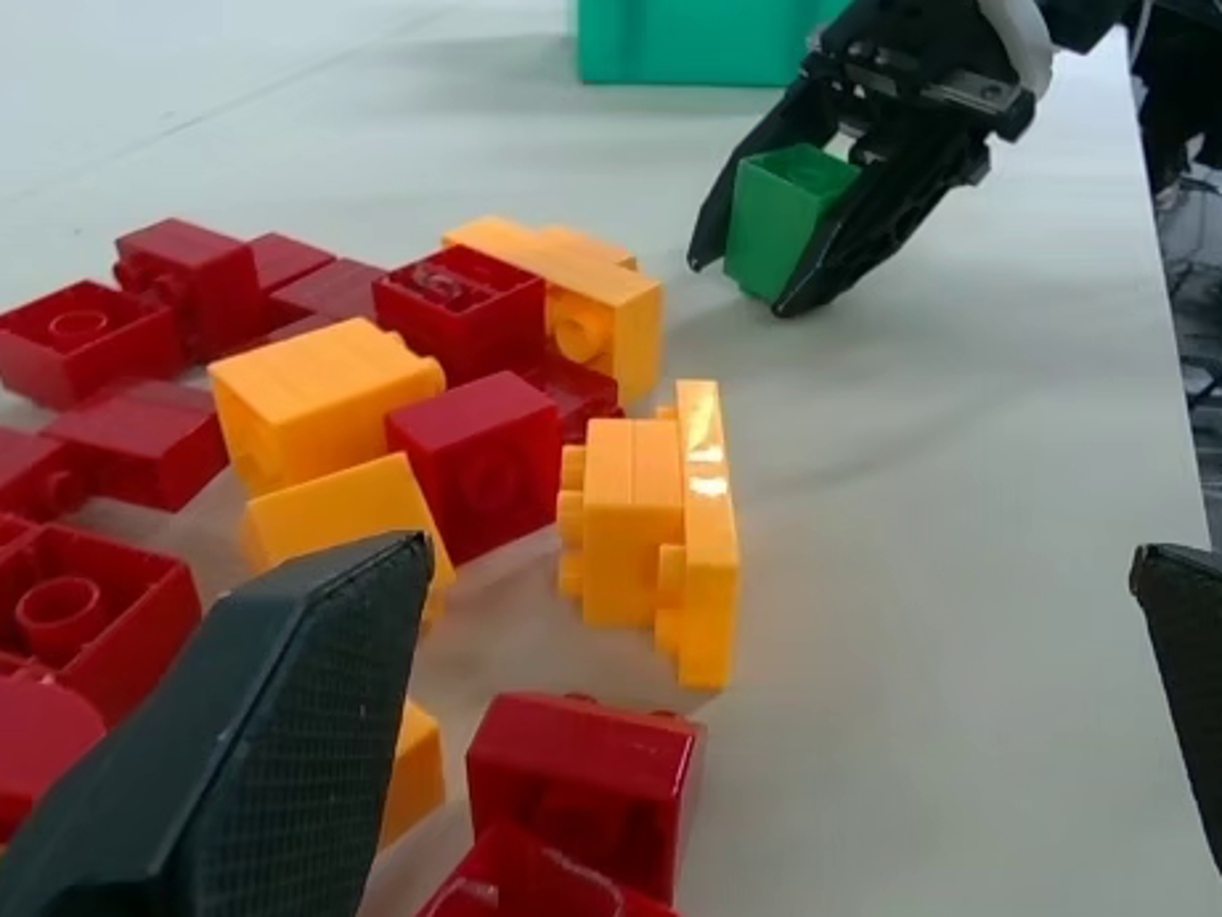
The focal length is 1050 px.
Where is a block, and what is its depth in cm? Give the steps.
Location: (791, 226)
Opposite edges: (732, 276), (814, 146)
Size in pixels = √((814 − 732)² + (276 − 146)²) = 154 px
Physical size ≈ 4.7 cm
Depth = focal length × physical size / size in pixels = 1050 × 4.7 / 154 = 32.0 cm
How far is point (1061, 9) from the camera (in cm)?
30.8
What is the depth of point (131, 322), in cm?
26.2
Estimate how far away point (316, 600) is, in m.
0.08
